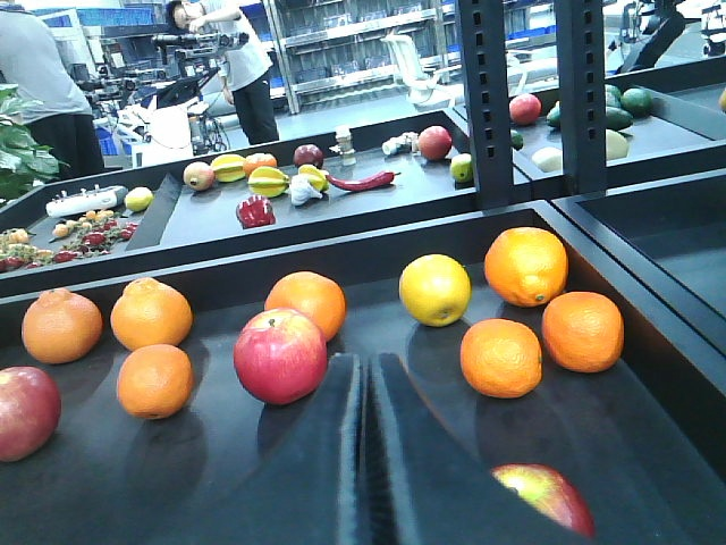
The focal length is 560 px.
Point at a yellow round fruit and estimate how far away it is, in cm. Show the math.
Pixel: (435, 284)
Edge pixels: (399, 290), (471, 290)
Span in the image = 471 - 399 = 72 px
True span ≈ 8.2 cm
Distance from the camera = focal length · true span / span in the image = 560 · 8.2 / 72 = 63.8 cm
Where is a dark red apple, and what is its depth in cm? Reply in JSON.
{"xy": [540, 485], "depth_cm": 33.8}
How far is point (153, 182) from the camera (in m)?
1.547
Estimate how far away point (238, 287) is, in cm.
81.4
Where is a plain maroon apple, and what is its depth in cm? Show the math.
Pixel: (28, 391)
Edge pixels: (30, 367), (30, 453)
Span in the image = 453 - 367 = 86 px
True span ≈ 8.8 cm
Distance from the camera = focal length · true span / span in the image = 560 · 8.8 / 86 = 57.3 cm
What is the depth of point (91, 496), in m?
0.514
